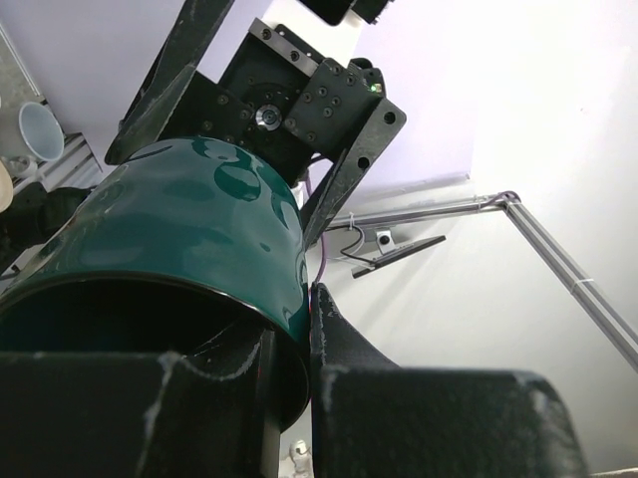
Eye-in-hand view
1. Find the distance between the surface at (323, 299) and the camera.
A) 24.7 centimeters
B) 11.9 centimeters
B) 11.9 centimeters
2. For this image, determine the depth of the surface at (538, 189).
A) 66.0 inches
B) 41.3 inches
B) 41.3 inches
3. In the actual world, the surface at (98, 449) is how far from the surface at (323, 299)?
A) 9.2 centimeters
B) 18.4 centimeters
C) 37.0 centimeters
A) 9.2 centimeters
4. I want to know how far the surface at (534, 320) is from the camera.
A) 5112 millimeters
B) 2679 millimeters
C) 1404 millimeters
C) 1404 millimeters
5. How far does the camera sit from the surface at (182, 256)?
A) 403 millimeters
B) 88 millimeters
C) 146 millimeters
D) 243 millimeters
B) 88 millimeters
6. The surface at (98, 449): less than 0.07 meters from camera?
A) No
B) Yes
B) Yes
